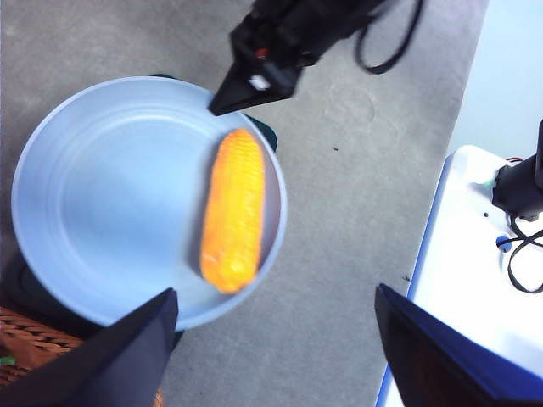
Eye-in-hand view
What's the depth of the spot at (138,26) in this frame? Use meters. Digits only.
0.452

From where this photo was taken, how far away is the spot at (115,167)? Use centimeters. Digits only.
33.4

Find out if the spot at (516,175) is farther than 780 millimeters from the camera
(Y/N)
N.

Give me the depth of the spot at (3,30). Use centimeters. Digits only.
42.0

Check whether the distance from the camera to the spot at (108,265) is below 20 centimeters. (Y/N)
N.

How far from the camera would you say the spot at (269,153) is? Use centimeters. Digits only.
37.2

